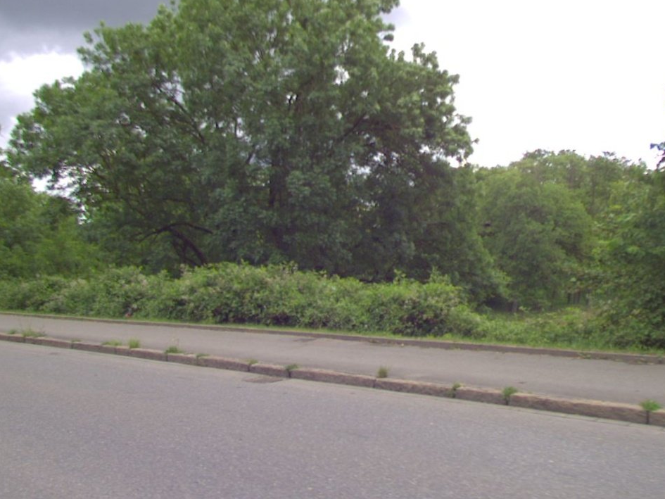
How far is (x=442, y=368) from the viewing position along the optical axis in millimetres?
8618

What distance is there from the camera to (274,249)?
26.7 metres

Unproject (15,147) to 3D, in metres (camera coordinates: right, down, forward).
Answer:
(-15.04, -4.70, 34.18)

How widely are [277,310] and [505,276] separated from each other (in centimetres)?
2084

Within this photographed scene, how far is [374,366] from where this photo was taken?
902cm

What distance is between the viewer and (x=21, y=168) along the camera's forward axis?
31661 millimetres

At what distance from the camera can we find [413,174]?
29.9 meters

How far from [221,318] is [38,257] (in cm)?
3793

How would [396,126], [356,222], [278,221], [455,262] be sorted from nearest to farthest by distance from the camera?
[278,221] < [356,222] < [396,126] < [455,262]

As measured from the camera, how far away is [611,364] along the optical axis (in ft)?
27.7

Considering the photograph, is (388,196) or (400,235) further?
(400,235)

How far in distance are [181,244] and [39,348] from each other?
2618cm

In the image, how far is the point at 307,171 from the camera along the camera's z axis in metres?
26.2

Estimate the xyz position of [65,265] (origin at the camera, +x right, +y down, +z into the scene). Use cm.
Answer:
(-1986, 122, 5323)

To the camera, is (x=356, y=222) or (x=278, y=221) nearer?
(x=278, y=221)

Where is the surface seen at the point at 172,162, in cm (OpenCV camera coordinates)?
(-674, -354, 3009)

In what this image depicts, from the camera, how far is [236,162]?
26.6 metres

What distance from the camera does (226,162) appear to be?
2878 cm

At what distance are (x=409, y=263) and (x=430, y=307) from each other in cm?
2075

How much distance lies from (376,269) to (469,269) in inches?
181

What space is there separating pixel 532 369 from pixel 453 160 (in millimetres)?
18076

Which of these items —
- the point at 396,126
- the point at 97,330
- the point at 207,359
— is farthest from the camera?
the point at 396,126

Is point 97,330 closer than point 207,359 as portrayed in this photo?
No
